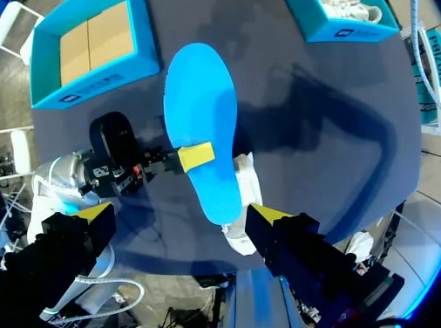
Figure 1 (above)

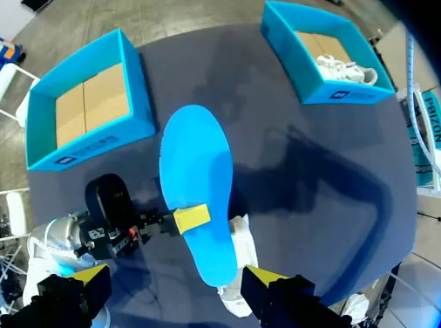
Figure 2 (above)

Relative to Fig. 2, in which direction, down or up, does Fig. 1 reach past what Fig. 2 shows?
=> down
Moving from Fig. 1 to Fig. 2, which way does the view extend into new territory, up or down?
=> up
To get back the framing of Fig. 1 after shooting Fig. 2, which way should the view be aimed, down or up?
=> down
